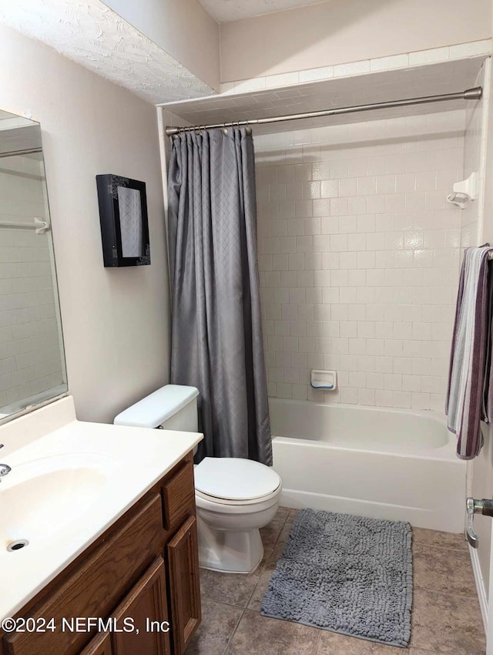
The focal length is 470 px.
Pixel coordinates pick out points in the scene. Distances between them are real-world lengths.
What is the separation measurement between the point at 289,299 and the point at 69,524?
226cm

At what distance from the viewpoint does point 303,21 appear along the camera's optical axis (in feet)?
7.27

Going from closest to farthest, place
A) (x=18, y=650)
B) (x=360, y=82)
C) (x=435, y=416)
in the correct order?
(x=18, y=650) → (x=360, y=82) → (x=435, y=416)

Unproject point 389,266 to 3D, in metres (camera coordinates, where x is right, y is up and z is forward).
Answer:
(0.89, 0.38, 2.92)

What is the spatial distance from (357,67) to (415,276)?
1.25m

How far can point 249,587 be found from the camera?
2051 millimetres

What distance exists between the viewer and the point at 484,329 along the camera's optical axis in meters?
1.68

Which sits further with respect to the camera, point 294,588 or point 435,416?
point 435,416

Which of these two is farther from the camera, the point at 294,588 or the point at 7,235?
the point at 294,588

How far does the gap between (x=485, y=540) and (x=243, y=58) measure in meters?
2.42

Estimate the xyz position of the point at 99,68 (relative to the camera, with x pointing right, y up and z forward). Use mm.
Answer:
(-612, 1077, 1957)

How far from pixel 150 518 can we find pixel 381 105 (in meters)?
2.07

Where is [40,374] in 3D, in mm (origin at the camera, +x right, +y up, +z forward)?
(-752, -173, 1714)

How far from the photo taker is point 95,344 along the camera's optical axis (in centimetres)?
201

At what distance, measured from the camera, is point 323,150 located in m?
2.96

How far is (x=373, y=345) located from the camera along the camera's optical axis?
3.02 metres

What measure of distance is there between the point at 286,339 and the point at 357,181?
1.11m

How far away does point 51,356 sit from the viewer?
5.79 feet

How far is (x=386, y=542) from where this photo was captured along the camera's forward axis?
90.5 inches

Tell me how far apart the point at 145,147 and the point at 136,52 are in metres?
0.61

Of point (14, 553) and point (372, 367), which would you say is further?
point (372, 367)

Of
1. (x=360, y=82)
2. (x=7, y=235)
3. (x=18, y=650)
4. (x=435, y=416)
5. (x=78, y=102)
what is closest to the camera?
(x=18, y=650)

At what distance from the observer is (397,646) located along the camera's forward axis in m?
1.72
